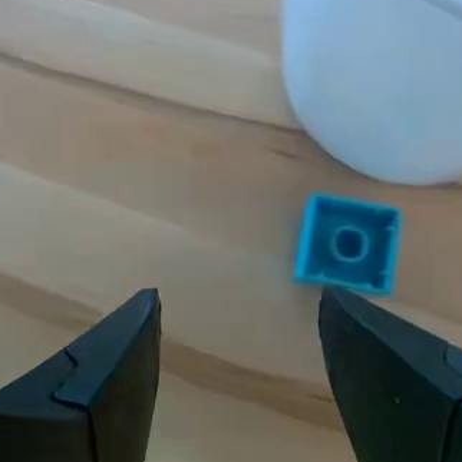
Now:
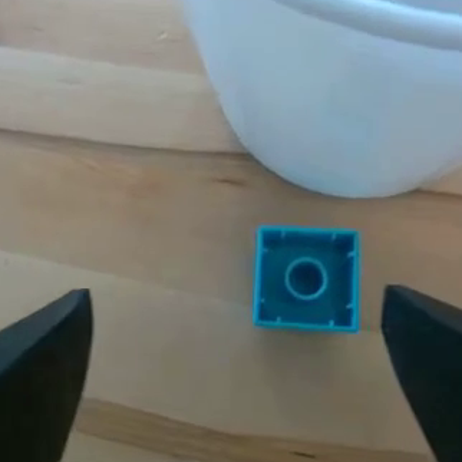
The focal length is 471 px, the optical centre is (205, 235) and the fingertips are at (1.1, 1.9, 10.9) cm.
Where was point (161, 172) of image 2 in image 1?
[222, 137]
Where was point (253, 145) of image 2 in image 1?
[310, 124]
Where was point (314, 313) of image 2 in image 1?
[353, 274]
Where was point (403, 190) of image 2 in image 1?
[440, 182]
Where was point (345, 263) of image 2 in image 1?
[383, 235]
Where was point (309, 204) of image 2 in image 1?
[353, 182]
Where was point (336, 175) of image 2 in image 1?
[381, 161]
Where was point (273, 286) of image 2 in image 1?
[320, 246]
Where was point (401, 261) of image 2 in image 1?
[428, 242]
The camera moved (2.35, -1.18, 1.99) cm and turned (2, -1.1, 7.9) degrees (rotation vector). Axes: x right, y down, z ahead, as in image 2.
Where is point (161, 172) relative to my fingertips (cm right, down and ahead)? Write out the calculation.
Same point in image 1: (222, 137)
Lens distortion: small
Without the rotation = (222, 137) rotated by (-2, 1.1, -7.9) degrees = (218, 152)
Parallax in x = 218 − 161 = 57 px
Pixels from centre = 218 − 205 = 13 px
Depth = (focal length × move right − pixels from centre × move ahead) ÷ parallax = (471 × 2.35 − 13 × 1.99) ÷ 57 = (1106.85 − 25.87) ÷ 57 = 1080.98 ÷ 57 = 19.0 cm
Right of the camera = (x − centre x) × depth ÷ focal length = (161 − 205) × 19.0 ÷ 471 = -1.8 cm
Down from the camera = (y − centre y) × depth ÷ focal length = (172 − 235) × 19.0 ÷ 471 = -2.5 cm
From the fingertips = (right, down, depth) − fingertips = (-1.8, -2.5, 19.0) − (1.1, 1.9, 10.9) = (-2.9, -4.4, 8.1) cm
Between the fingers? no
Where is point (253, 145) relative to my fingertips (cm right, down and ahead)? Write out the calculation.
Same point in image 1: (310, 124)
Lens distortion: small
Without the rotation = (310, 124) rotated by (-2, 1.1, -7.9) degrees = (304, 127)
Parallax in x = 304 − 253 = 51 px
Pixels from centre = 304 − 205 = 99 px
Depth = (focal length × move right − pixels from centre × move ahead) ÷ parallax = (471 × 2.35 − 99 × 1.99) ÷ 51 = (1106.85 − 197.01) ÷ 51 = 909.84 ÷ 51 = 17.8 cm
Right of the camera = (x − centre x) × depth ÷ focal length = (253 − 205) × 17.8 ÷ 471 = 1.8 cm
Down from the camera = (y − centre y) × depth ÷ focal length = (145 − 235) × 17.8 ÷ 471 = -3.4 cm
From the fingertips = (right, down, depth) − fingertips = (1.8, -3.4, 17.8) − (1.1, 1.9, 10.9) = (0.7, -5.3, 6.9) cm
Between the fingers? no
